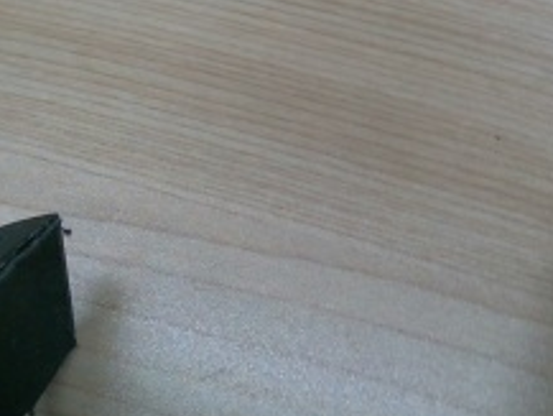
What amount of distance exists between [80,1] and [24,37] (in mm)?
16

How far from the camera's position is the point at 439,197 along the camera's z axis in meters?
0.11

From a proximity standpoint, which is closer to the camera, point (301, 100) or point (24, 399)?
point (24, 399)

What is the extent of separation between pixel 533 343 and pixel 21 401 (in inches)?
3.17

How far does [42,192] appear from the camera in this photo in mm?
109

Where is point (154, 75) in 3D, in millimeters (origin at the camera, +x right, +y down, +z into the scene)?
(-27, -29, 121)

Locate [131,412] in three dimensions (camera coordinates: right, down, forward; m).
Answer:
(-0.024, 0.033, 0.091)

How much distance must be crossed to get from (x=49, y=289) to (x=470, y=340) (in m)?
0.07

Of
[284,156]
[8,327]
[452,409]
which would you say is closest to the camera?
[8,327]

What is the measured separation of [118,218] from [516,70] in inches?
3.55

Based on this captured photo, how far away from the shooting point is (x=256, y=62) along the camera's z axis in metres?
0.12

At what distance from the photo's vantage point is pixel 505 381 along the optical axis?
9.2 cm

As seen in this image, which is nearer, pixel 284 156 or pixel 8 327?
pixel 8 327

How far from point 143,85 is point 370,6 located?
0.183 feet

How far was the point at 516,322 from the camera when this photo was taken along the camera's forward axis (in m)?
0.10

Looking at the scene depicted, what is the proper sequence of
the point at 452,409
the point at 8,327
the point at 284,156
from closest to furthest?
the point at 8,327 → the point at 452,409 → the point at 284,156

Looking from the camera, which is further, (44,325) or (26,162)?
(26,162)

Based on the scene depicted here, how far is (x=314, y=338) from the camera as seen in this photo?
0.314 ft

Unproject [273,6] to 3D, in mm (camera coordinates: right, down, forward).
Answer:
(-1, -47, 130)

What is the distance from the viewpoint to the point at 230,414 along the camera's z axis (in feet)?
0.30

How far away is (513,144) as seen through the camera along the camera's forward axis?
0.367 feet

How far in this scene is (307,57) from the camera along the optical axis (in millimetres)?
123
